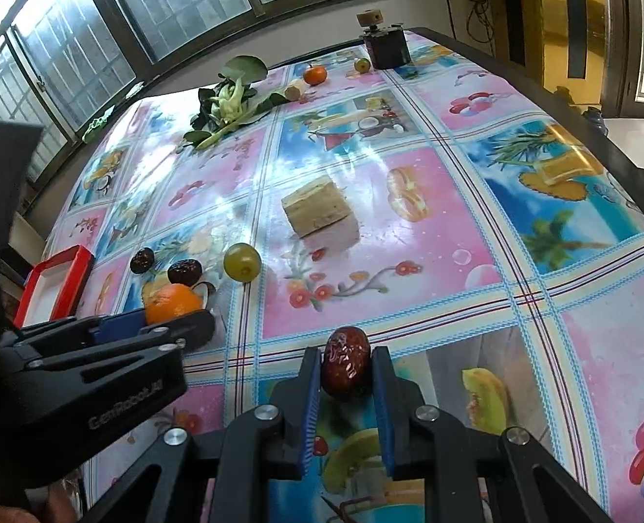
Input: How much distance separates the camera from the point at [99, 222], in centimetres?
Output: approx. 38.2 centimetres
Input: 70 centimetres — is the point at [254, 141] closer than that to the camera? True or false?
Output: true
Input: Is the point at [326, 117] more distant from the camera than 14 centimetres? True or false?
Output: true
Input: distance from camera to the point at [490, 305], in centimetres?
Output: approx. 12.0 centimetres
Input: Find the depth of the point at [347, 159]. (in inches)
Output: approx. 9.0 inches
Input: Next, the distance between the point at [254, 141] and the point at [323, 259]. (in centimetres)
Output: approx. 20.9 centimetres
